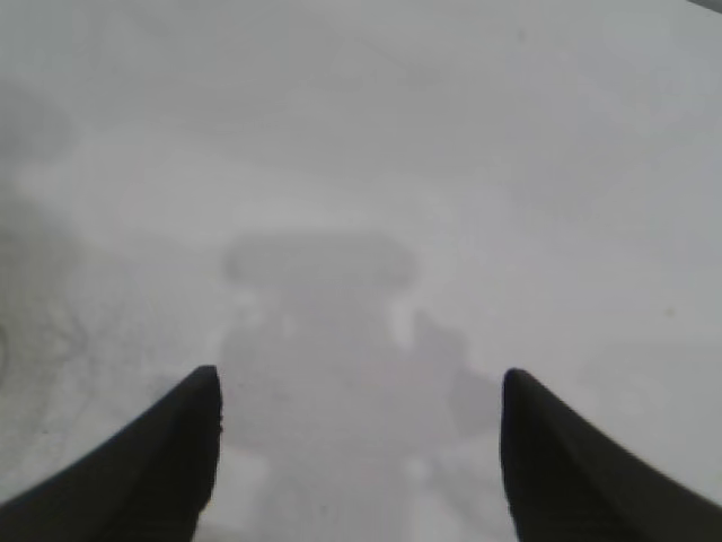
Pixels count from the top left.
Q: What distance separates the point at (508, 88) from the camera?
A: 280 millimetres
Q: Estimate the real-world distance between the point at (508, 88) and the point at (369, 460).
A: 185 millimetres
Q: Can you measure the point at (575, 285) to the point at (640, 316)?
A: 34 millimetres
